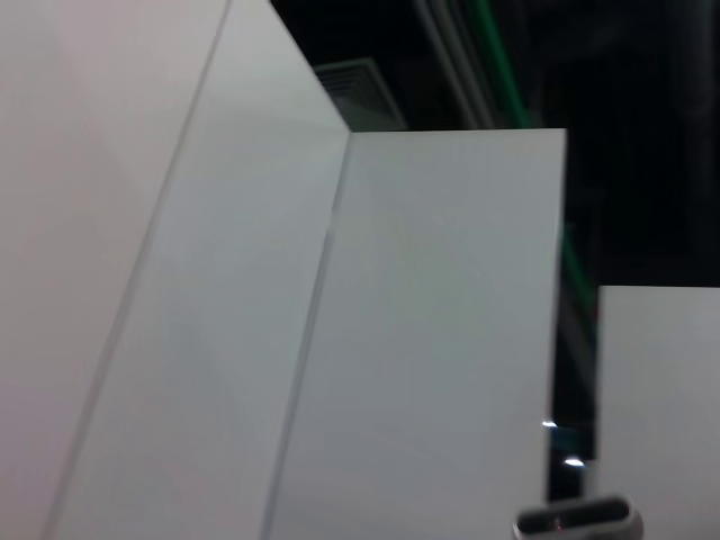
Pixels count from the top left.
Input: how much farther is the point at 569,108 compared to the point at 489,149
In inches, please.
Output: 129.1
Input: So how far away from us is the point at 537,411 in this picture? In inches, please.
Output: 41.9
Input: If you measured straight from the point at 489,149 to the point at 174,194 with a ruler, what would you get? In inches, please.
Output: 26.3
